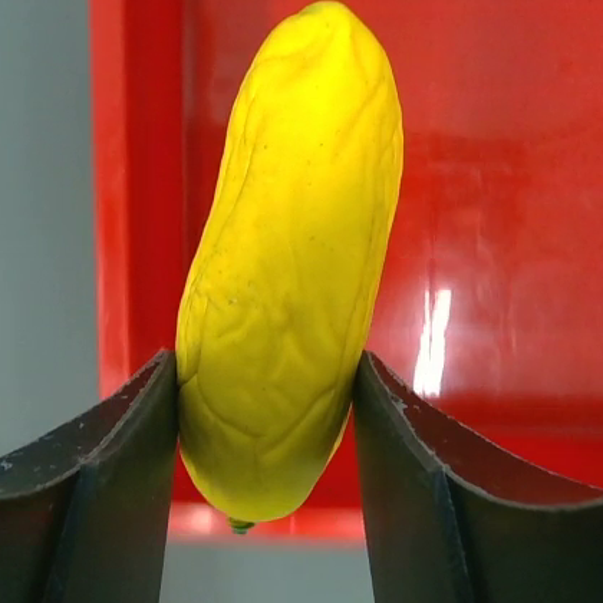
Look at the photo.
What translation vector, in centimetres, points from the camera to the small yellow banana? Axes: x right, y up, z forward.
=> (0.0, -0.1, 12.0)
